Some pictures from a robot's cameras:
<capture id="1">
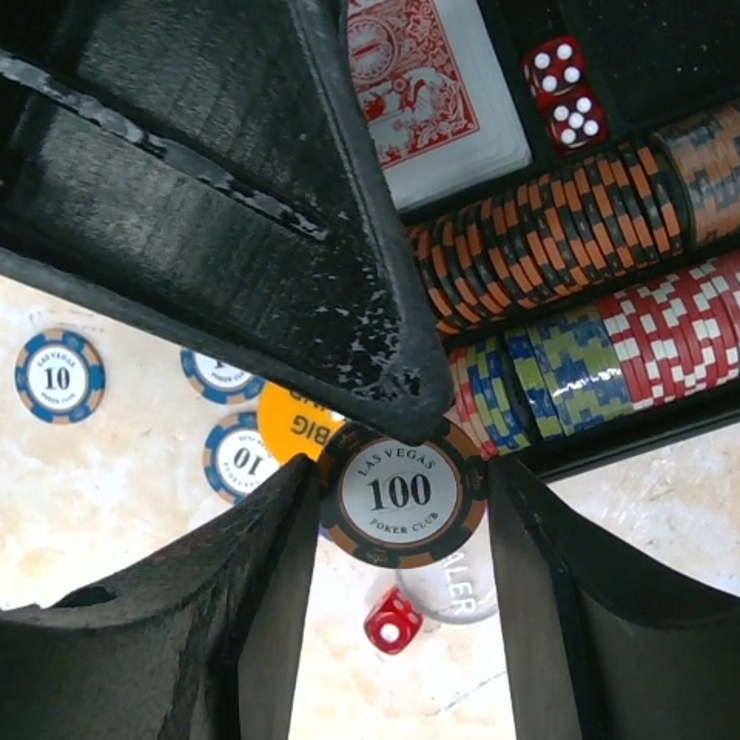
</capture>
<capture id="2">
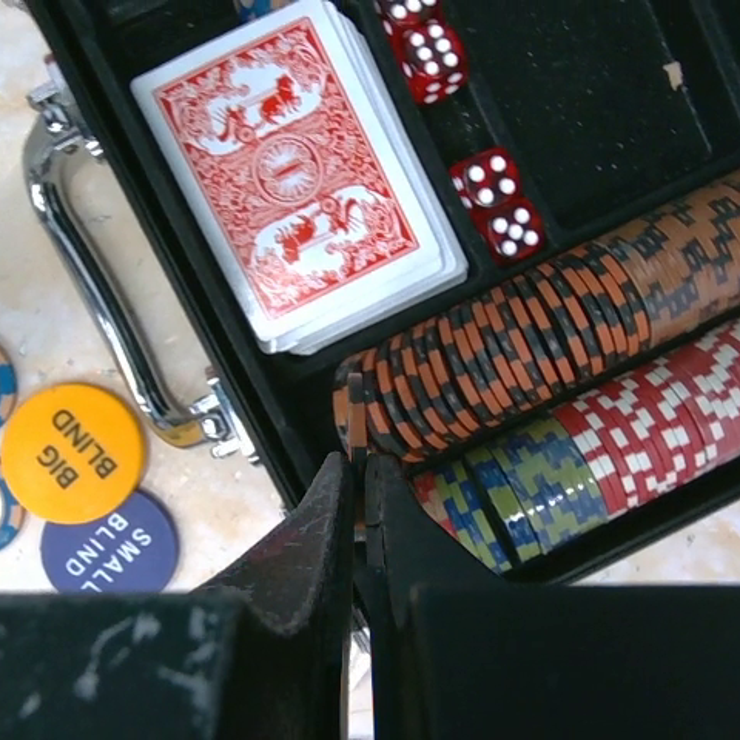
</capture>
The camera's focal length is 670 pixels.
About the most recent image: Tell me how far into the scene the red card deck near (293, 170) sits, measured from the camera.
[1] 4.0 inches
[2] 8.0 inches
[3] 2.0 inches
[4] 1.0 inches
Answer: 2
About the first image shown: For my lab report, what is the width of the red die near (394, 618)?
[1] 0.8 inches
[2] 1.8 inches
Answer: 1
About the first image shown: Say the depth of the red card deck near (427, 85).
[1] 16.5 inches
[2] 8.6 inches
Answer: 2
